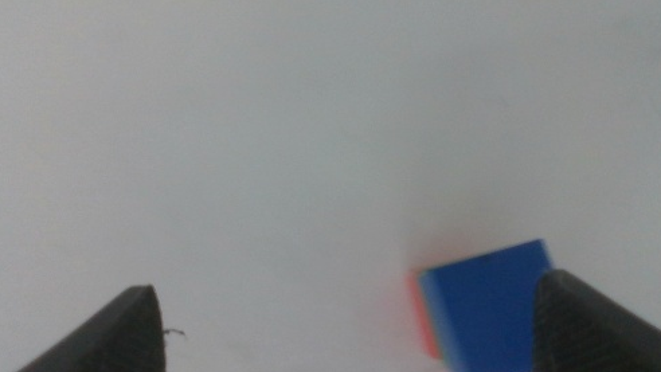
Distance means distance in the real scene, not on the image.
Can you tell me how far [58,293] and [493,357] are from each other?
0.28 m

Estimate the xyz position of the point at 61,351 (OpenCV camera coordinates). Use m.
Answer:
(-0.040, 0.025, 0.093)

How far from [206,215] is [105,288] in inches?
3.11

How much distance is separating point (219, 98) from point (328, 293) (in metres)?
0.15

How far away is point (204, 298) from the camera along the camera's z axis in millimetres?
398

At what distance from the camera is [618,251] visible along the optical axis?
396 mm

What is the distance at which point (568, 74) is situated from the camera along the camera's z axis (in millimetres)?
421

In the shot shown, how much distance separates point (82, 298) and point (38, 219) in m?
0.06

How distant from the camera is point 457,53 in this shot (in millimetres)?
426

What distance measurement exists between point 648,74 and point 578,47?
0.05 m

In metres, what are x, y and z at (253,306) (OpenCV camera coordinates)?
(-0.050, 0.078, 0.396)

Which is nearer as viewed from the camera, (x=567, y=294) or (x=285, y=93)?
(x=567, y=294)

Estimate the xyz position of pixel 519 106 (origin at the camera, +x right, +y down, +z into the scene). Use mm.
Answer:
(130, -55, 417)

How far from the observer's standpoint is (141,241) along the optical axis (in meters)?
0.41

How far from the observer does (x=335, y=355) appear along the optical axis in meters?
0.39

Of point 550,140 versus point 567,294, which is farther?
point 550,140

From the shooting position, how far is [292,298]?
0.40m

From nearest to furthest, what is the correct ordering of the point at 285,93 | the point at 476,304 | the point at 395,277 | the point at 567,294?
the point at 567,294 < the point at 476,304 < the point at 395,277 < the point at 285,93

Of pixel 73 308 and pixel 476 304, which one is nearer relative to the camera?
pixel 476 304

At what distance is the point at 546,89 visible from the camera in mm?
419

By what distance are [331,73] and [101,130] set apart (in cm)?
16.4

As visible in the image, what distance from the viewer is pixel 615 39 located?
1.394ft

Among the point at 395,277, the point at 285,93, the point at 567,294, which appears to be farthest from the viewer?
the point at 285,93
